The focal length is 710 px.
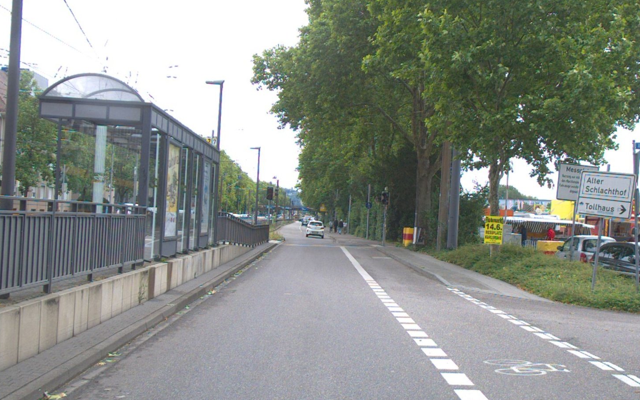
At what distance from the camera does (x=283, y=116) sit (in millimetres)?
40364

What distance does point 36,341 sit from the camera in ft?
22.3

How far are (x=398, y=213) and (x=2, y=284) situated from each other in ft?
143

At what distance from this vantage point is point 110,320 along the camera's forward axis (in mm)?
9333

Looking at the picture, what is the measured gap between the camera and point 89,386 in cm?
639

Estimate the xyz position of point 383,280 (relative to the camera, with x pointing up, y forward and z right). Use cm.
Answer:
(-200, 1844, 164)

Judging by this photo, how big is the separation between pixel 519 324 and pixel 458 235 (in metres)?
22.7

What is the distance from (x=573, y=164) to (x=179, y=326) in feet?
56.8

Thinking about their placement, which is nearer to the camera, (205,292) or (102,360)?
(102,360)

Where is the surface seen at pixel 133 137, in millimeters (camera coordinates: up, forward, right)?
(1196, 14635, -3784)

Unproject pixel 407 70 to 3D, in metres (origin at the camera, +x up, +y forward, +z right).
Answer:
(4.68, 27.18, 3.33)

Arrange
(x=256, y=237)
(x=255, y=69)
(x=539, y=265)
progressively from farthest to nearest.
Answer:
(x=255, y=69) → (x=256, y=237) → (x=539, y=265)

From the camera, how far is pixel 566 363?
785 centimetres

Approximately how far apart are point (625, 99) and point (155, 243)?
632 inches

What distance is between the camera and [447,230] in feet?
110

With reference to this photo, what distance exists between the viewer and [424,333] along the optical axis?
9.75 m

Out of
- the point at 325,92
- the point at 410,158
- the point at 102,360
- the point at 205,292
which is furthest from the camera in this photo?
the point at 410,158

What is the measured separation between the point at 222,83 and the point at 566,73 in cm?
1009

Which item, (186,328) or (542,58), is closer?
(186,328)

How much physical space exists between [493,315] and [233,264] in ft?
35.3

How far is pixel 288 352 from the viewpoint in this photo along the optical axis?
8.10 meters

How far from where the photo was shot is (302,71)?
116 feet

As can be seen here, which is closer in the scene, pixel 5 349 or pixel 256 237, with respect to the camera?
pixel 5 349
